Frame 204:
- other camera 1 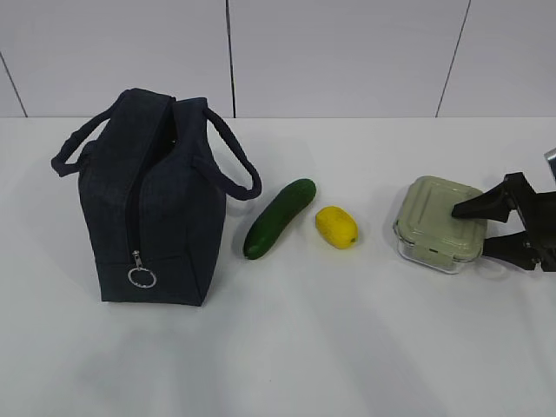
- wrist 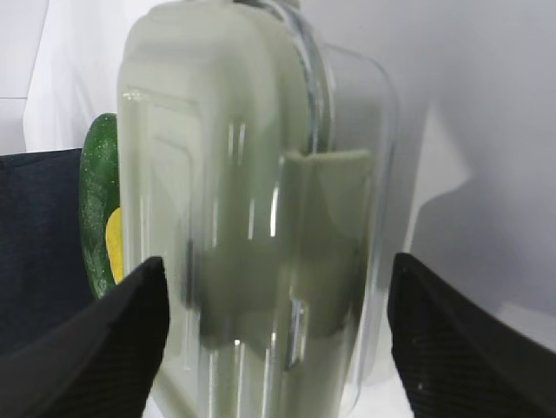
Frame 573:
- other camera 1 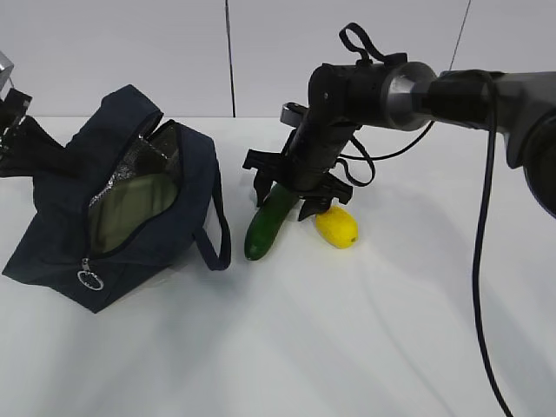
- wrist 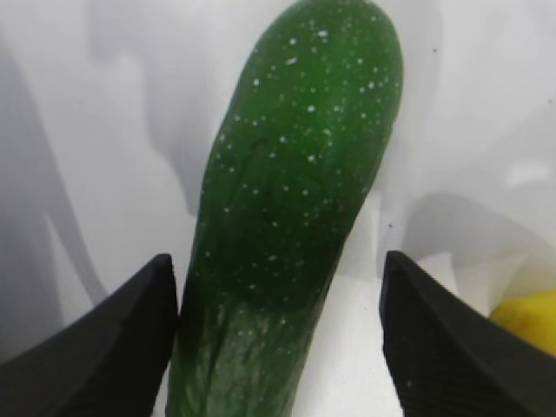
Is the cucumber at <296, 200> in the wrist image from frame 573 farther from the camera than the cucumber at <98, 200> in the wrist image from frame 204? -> No.
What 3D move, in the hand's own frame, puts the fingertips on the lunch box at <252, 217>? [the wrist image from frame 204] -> Left: 0.005 meters, up: 0.031 meters and back: 0.019 meters.
